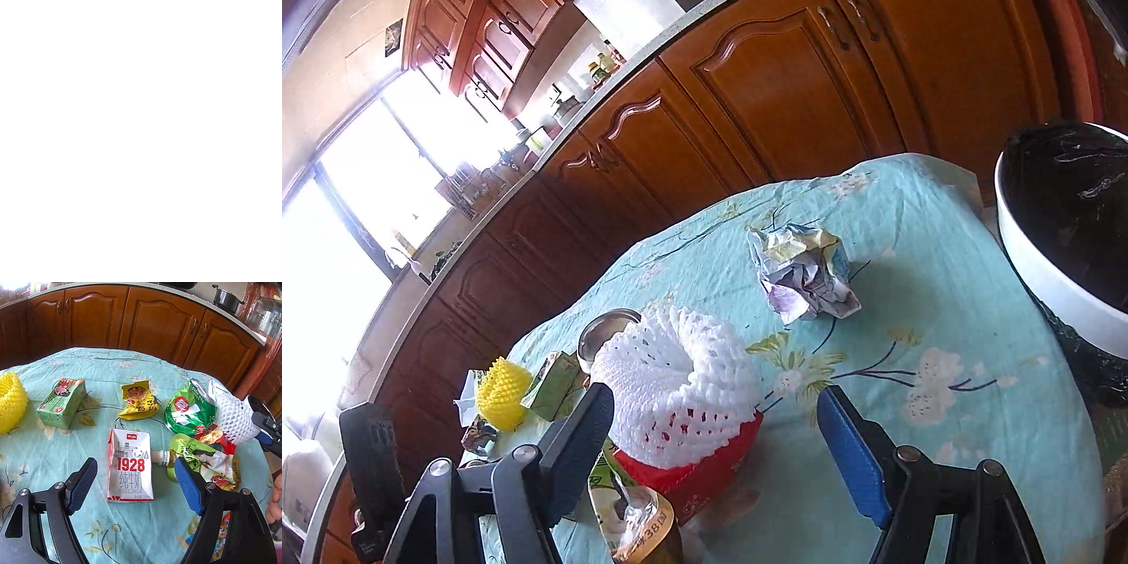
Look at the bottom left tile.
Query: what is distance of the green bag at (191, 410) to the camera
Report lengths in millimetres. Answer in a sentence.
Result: The z-distance from the camera to the green bag at (191, 410) is 195mm.
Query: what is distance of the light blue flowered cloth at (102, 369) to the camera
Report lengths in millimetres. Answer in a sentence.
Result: The z-distance from the camera to the light blue flowered cloth at (102, 369) is 283mm.
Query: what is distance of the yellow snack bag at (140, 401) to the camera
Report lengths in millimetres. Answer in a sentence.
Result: The z-distance from the camera to the yellow snack bag at (140, 401) is 201mm.
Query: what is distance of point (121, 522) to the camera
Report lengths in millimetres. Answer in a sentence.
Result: The z-distance from the camera to point (121, 522) is 118mm.
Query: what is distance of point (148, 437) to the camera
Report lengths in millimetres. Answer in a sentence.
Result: The z-distance from the camera to point (148, 437) is 164mm.
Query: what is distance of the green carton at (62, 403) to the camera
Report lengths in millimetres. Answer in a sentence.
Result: The z-distance from the camera to the green carton at (62, 403) is 162mm.
